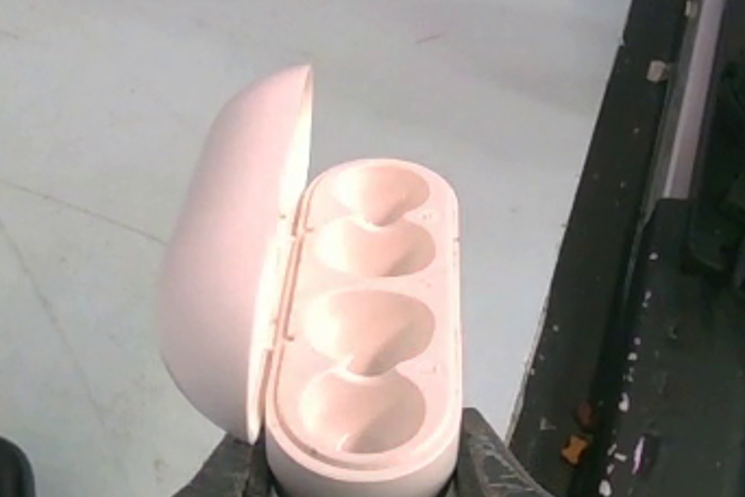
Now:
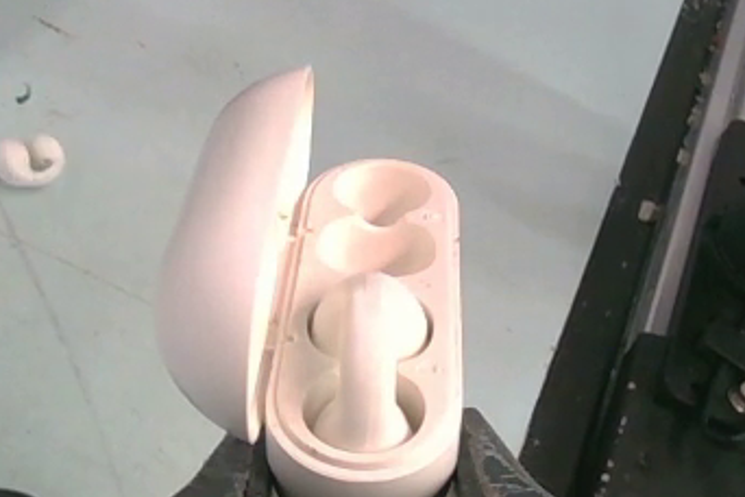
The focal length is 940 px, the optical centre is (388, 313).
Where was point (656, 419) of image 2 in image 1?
[684, 289]
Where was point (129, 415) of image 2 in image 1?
[106, 342]
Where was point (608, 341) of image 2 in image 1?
[625, 213]
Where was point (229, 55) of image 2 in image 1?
out of view
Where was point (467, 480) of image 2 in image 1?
on the gripper
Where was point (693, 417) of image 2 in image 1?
[724, 282]
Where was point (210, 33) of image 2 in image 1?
out of view
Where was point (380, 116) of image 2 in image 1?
out of view
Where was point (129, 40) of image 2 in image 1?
out of view
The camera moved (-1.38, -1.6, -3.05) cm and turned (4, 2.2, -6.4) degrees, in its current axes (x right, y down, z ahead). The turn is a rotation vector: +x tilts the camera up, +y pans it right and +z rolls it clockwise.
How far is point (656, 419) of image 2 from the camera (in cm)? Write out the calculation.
Same point in image 1: (684, 289)
Lens distortion: small
Without the rotation = (684, 289) rotated by (-4, -2.2, 6.4) degrees = (643, 385)
Shift in y = 385 - 419 = -34 px
Pixels from centre = 385 - 313 = 72 px
Depth = (focal length * move down - pixels from centre * move ahead) / shift = (940 * (-1.6) - 72 * (-3.05)) / (-34) = (-1504 - (-219.6)) / (-34) = -1284.4 / (-34) = 37.8 cm
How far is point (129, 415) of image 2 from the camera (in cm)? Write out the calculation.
Same point in image 1: (106, 342)
Lens distortion: small
Without the rotation = (106, 342) rotated by (-4, -2.2, 6.4) degrees = (60, 374)
Shift in x = 60 - 129 = -69 px
Pixels from centre = 60 - 388 = -328 px
Depth = (focal length * move right - pixels from centre * move ahead) / shift = (940 * (-1.38) - (-328) * (-3.05)) / (-69) = (-1297.2 - 1000.4) / (-69) = -2297.6 / (-69) = 33.3 cm
